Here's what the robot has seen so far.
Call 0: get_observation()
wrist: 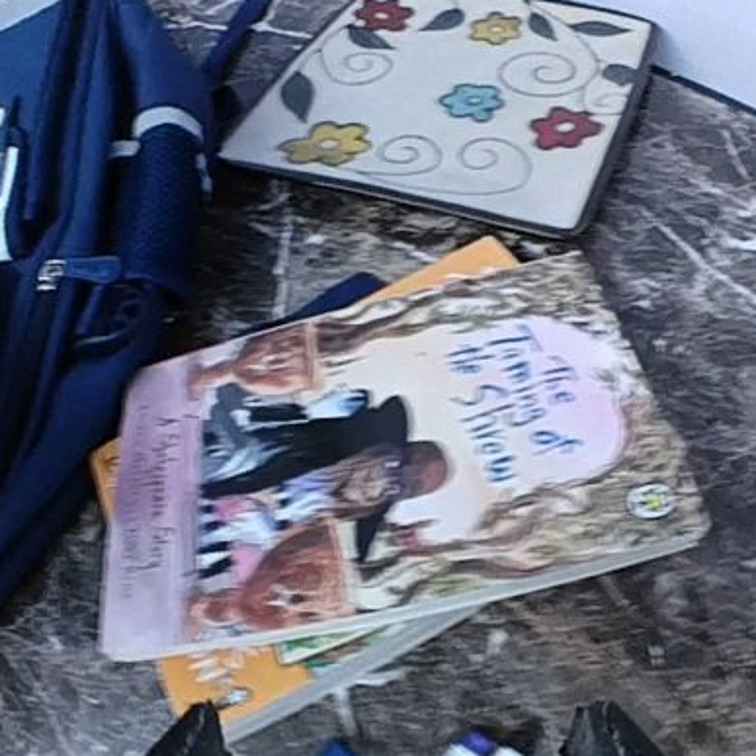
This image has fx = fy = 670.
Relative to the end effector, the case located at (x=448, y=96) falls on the right.
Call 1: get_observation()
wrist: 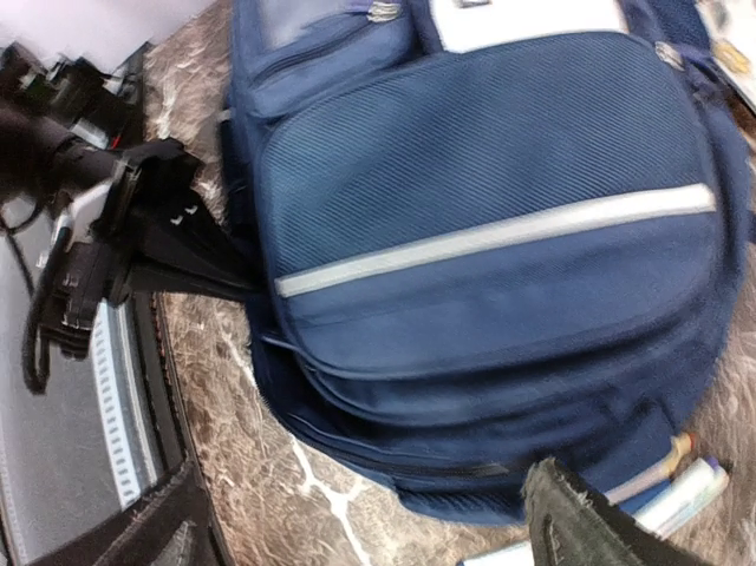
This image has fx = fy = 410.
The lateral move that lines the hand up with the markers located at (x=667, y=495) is 180 millimetres right.
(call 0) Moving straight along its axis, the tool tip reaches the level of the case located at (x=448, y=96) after 335 millimetres.
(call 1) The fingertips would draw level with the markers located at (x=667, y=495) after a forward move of 40 millimetres.
